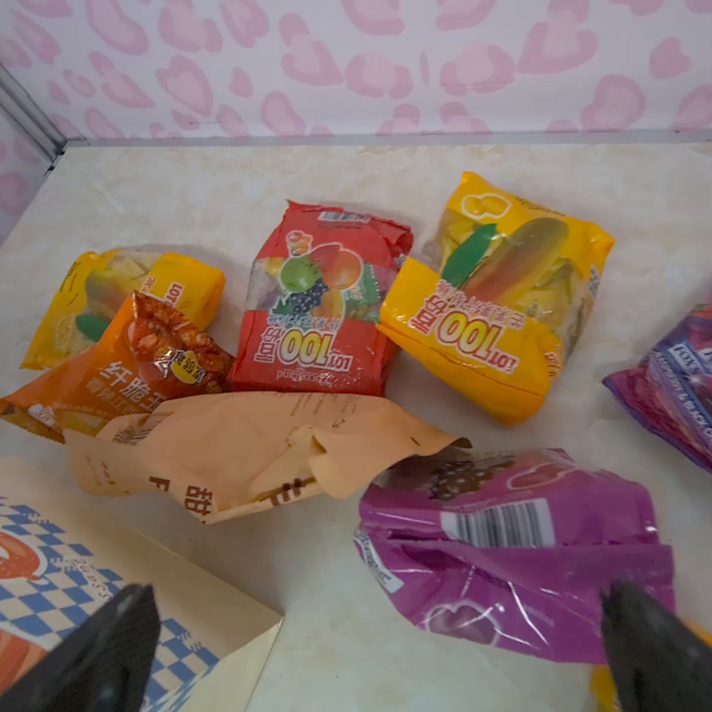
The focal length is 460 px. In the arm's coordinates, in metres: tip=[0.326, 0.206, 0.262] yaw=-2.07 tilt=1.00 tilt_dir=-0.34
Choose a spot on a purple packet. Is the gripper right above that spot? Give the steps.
Purple packet: pixel (496, 543)
Where the gripper would land: (447, 619)
Gap right in the picture ~ 0.029 m
Gap up in the picture ~ 0.026 m
Picture right, in the arm's axes = (cos(yaw), sin(yaw)) = (cos(-2.07), sin(-2.07)) = (-0.479, -0.878)
Picture up, in the arm's axes = (-sin(yaw), cos(yaw)) = (0.878, -0.479)
Move = gap right * picture right + gap up * picture up = 0.029 * (-0.479, -0.878) + 0.026 * (0.878, -0.479) = (0.009, -0.038) m
Target = tip + move = (0.326, 0.206) + (0.009, -0.038) = (0.335, 0.168) m
Length of the move = sqrt(0.009**2 + (-0.038)**2) = 0.039 m
Lined up (within 0.02 m)? 0.039 >= 0.02, so no
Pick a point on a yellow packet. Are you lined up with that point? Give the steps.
Yellow packet: pixel (487, 317)
Where the gripper would land: (447, 619)
Gap right in the picture ~ 0.042 m
Gap up in the picture ~ 0.174 m
Picture right, in the arm's axes = (cos(yaw), sin(yaw)) = (cos(-2.07), sin(-2.07)) = (-0.479, -0.878)
Picture up, in the arm's axes = (-sin(yaw), cos(yaw)) = (0.878, -0.479)
Move = gap right * picture right + gap up * picture up = 0.042 * (-0.479, -0.878) + 0.174 * (0.878, -0.479) = (0.133, -0.120) m
Target = tip + move = (0.326, 0.206) + (0.133, -0.120) = (0.459, 0.086) m
Length of the move = sqrt(0.133**2 + (-0.120)**2) = 0.179 m
Lined up (within 0.02 m)? 0.179 >= 0.02, so no
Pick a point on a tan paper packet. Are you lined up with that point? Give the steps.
Tan paper packet: pixel (239, 454)
Where the gripper would land: (447, 619)
Gap right in the picture ~ -0.123 m
Gap up in the picture ~ 0.087 m
Picture right, in the arm's axes = (cos(yaw), sin(yaw)) = (cos(-2.07), sin(-2.07)) = (-0.479, -0.878)
Picture up, in the arm's axes = (-sin(yaw), cos(yaw)) = (0.878, -0.479)
Move = gap right * picture right + gap up * picture up = -0.123 * (-0.479, -0.878) + 0.087 * (0.878, -0.479) = (0.135, 0.066) m
Target = tip + move = (0.326, 0.206) + (0.135, 0.066) = (0.461, 0.272) m
Length of the move = sqrt(0.135**2 + 0.066**2) = 0.150 m
Lined up (within 0.02 m)? 0.150 >= 0.02, so no
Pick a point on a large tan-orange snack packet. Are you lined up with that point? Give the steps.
Large tan-orange snack packet: pixel (156, 359)
Where the gripper would land: (447, 619)
Gap right in the picture ~ -0.204 m
Gap up in the picture ~ 0.162 m
Picture right, in the arm's axes = (cos(yaw), sin(yaw)) = (cos(-2.07), sin(-2.07)) = (-0.479, -0.878)
Picture up, in the arm's axes = (-sin(yaw), cos(yaw)) = (0.878, -0.479)
Move = gap right * picture right + gap up * picture up = -0.204 * (-0.479, -0.878) + 0.162 * (0.878, -0.479) = (0.240, 0.102) m
Target = tip + move = (0.326, 0.206) + (0.240, 0.102) = (0.566, 0.308) m
Length of the move = sqrt(0.240**2 + 0.102**2) = 0.261 m
Lined up (within 0.02 m)? 0.261 >= 0.02, so no
